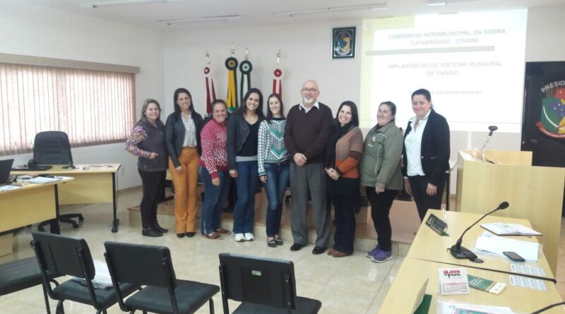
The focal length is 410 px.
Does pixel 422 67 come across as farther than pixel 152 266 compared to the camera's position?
Yes

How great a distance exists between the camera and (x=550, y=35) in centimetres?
494

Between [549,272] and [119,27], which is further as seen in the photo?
[119,27]

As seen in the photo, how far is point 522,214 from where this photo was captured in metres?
2.48

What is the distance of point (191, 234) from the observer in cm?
428

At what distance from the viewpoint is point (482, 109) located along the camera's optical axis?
5.29 meters

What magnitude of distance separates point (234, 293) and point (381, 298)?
1.50 m

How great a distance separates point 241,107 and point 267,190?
82 centimetres

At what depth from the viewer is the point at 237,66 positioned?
254 inches

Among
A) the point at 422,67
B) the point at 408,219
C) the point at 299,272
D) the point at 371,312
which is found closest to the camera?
the point at 371,312

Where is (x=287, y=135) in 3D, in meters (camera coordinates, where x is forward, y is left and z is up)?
(3.68, -0.04, 0.19)

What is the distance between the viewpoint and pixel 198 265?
11.6 ft

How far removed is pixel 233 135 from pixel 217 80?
10.3 ft

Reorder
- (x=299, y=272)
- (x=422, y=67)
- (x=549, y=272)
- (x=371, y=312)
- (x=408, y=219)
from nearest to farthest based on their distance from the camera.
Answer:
1. (x=549, y=272)
2. (x=371, y=312)
3. (x=299, y=272)
4. (x=408, y=219)
5. (x=422, y=67)

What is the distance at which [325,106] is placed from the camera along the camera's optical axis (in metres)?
3.64

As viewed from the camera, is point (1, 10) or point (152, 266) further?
point (1, 10)

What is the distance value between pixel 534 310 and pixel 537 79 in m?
4.53

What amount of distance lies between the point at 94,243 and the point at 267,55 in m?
3.67

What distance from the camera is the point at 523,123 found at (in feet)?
17.0

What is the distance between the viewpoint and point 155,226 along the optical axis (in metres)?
4.41

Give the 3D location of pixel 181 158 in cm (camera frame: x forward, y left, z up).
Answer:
(412, 100, -1)

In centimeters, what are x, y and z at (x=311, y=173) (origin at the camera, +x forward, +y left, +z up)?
(363, -26, -15)

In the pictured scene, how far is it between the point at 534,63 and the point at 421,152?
2953 mm
